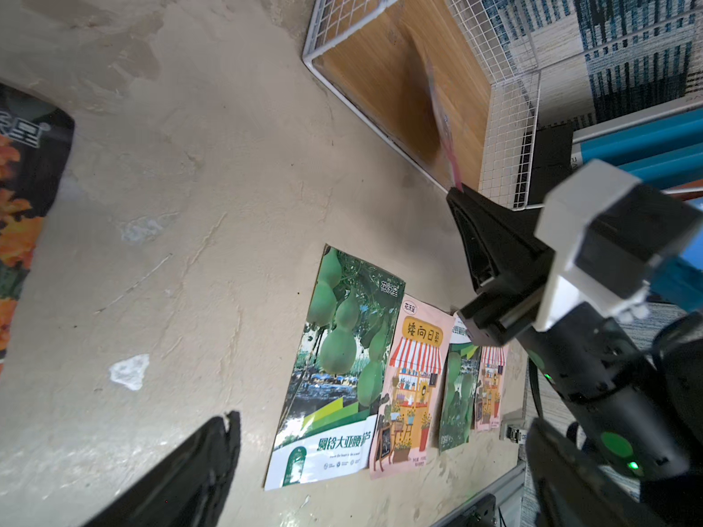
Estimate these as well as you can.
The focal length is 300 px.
> How much more must the gripper move forward for its fingers to be level with the sunflower packet seen at 413,383? A rough figure will do.
About 19 cm.
> Give me the side offset to the sunflower packet seen at 413,383, measured from the fingertips. A rough figure will do.
4 cm right.
> Work out how far left or right the gourd packet seen at 336,369 is from the claw. A rough figure will do.
4 cm left.
